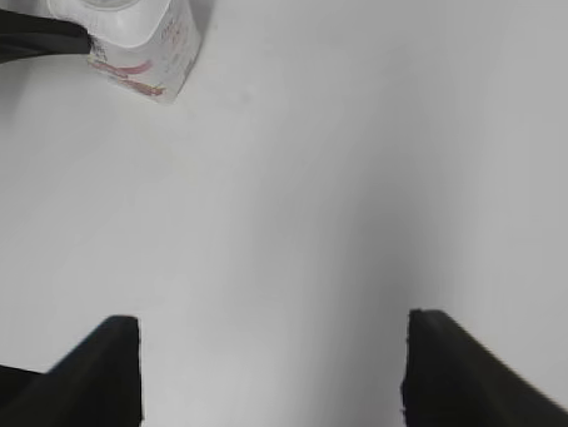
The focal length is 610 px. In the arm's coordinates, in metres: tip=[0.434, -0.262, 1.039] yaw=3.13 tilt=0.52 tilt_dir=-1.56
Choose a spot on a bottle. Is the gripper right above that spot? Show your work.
Bottle: at (142, 29)
Where the gripper would land: (272, 311)
Offset right in the image ≈ -0.063 m
Offset up in the image ≈ 0.141 m
Image right, in the arm's axes = (cos(yaw), sin(yaw)) = (cos(3.13), sin(3.13)) = (-1.000, 0.012)
Image up, in the arm's axes = (-sin(yaw), cos(yaw)) = (-0.012, -1.000)
Move = offset right · image right + offset up · image up = -0.063 · (-1.000, 0.012) + 0.141 · (-0.012, -1.000) = (0.061, -0.142) m
New position = tip + move = (0.434, -0.262) + (0.061, -0.142) = (0.495, -0.404) m
Distance to move = √(0.061² + (-0.142)²) = 0.155 m
Lined up (within 0.02 m)? 0.155 ≥ 0.02, so no
